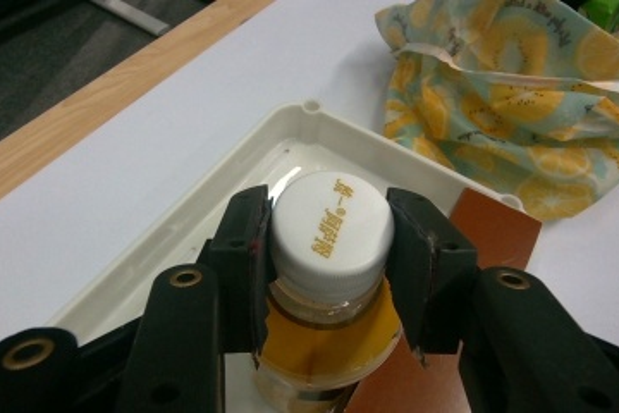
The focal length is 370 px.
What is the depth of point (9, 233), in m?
0.274
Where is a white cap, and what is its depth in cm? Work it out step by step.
Position in the image: (330, 212)
Opposite edges: (332, 172), (332, 302)
Apparent span = 302 - 172 = 130 px
Physical span ~ 3.4 cm
Depth = focal length * physical span / apparent span = 370 * 3.4 / 130 = 9.7 cm
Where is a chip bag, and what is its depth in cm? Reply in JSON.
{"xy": [521, 100], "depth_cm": 24.4}
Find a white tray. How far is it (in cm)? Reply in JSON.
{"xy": [303, 141], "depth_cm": 32.4}
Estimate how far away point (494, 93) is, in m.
0.251
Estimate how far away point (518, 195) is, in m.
0.290
